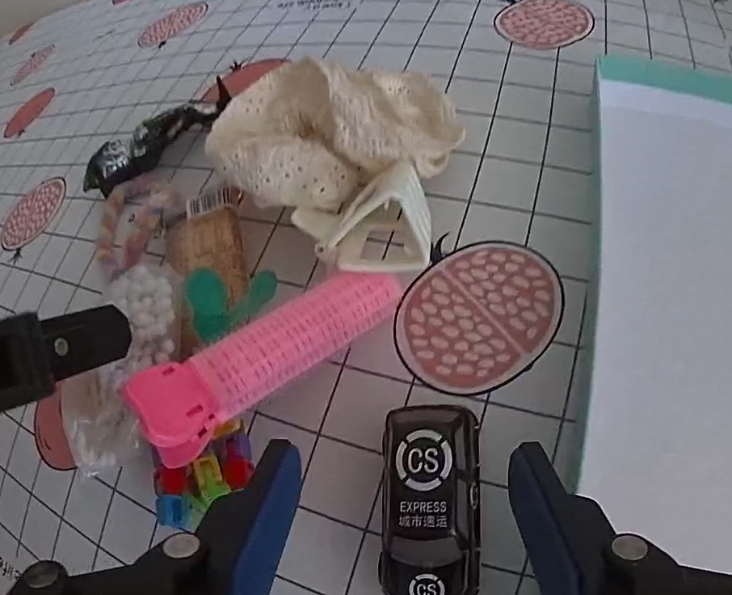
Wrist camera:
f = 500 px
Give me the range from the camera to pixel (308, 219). approximately 7.7 inches
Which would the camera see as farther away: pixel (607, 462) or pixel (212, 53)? pixel (212, 53)
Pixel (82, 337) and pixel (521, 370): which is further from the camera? pixel (521, 370)
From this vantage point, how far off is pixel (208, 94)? approximately 12.2 inches
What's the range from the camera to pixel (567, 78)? approximately 9.7 inches
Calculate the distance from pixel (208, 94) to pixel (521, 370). approximately 10.6 inches
